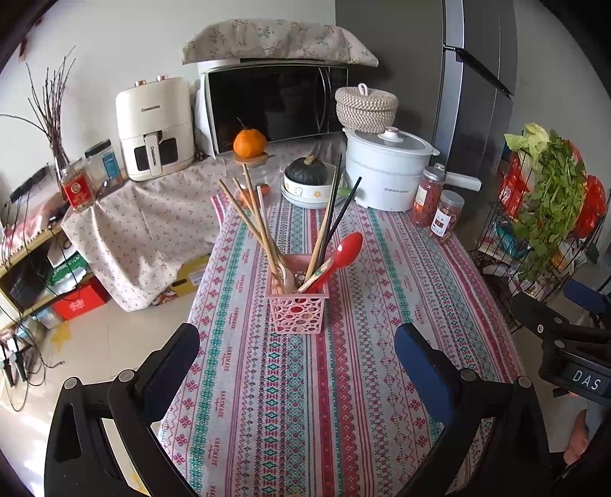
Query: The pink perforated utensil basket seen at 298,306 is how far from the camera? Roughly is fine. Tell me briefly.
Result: Somewhere near 0.30 m.
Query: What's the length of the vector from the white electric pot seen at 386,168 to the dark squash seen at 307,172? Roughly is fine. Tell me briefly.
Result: approx 0.19 m
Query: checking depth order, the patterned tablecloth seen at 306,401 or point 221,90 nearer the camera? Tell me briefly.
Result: The patterned tablecloth seen at 306,401 sits closer.
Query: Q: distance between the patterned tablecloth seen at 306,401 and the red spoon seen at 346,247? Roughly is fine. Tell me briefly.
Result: Best guess: 0.21 m.
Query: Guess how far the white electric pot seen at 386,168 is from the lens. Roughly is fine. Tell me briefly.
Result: It's roughly 0.49 m from the lens.
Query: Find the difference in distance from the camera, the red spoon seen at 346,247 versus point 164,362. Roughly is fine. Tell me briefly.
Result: By about 0.18 m.
